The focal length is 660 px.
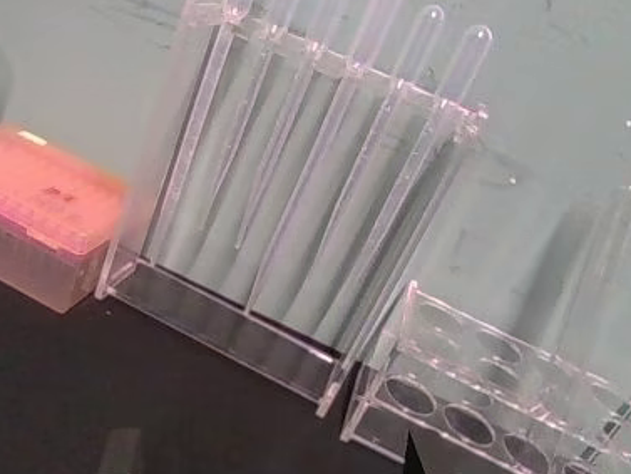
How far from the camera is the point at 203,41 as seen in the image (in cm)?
37.3

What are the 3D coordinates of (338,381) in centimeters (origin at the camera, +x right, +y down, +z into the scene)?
(1.2, 8.1, 37.3)

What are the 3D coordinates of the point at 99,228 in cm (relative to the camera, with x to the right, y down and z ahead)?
(-11.9, -0.5, 35.5)

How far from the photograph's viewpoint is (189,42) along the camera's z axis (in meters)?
0.38

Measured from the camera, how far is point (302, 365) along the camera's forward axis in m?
0.41

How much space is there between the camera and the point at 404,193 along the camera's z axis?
1.282 feet

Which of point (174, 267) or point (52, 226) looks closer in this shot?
point (52, 226)

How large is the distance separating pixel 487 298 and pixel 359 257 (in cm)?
8.1

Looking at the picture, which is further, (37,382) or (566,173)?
(566,173)

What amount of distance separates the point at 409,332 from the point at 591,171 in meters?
0.13

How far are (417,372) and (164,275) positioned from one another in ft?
0.56

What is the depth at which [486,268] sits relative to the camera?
40.5cm

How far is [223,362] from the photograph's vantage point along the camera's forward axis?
0.38 metres

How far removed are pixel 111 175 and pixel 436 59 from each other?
8.49 inches

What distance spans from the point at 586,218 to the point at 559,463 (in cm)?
14.4

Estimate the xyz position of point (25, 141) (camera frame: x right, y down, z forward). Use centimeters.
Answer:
(-18.4, -6.1, 40.3)

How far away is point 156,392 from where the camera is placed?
1.094ft

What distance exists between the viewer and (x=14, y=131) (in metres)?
0.41

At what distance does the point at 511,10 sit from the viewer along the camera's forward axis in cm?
35.2

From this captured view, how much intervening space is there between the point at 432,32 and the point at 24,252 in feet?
0.82

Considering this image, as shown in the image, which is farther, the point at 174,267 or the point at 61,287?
the point at 174,267
